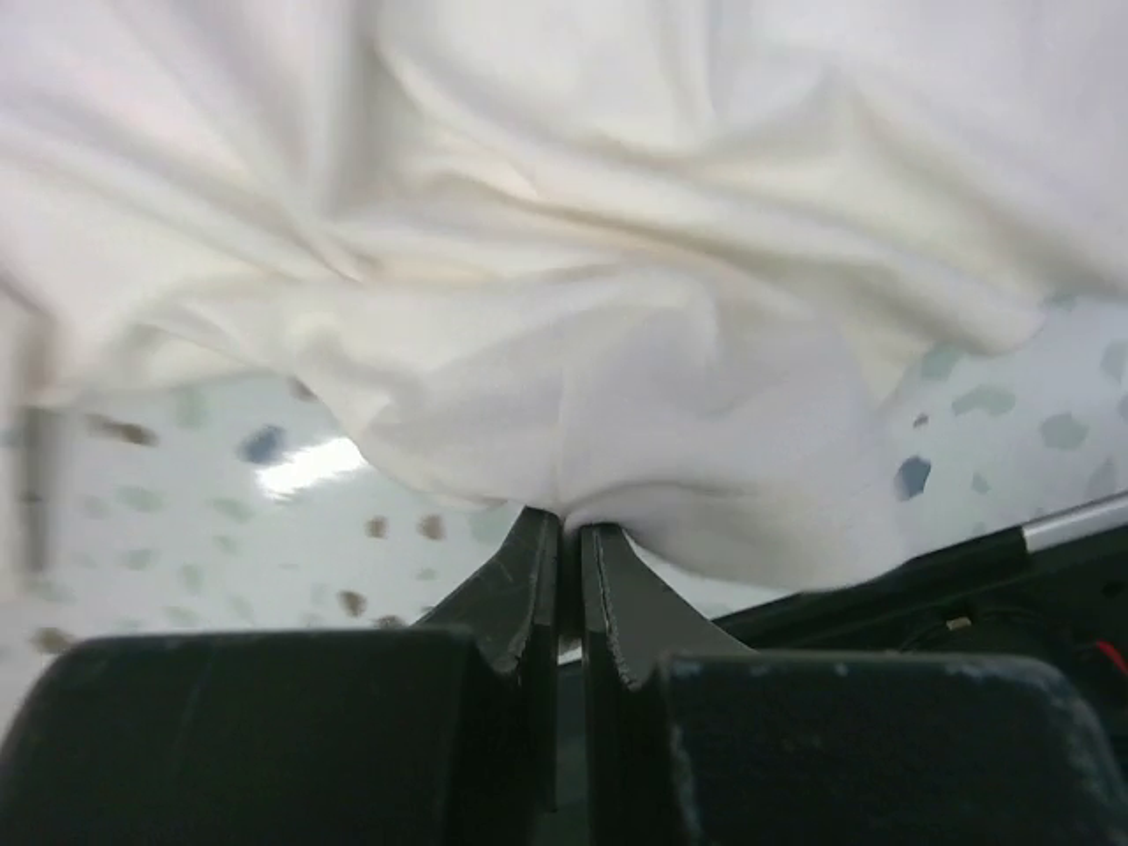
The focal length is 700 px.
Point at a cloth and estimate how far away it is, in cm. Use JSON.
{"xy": [573, 245], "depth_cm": 18.7}
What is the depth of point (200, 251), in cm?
20.1
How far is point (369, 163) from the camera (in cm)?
19.3
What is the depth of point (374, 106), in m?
0.188
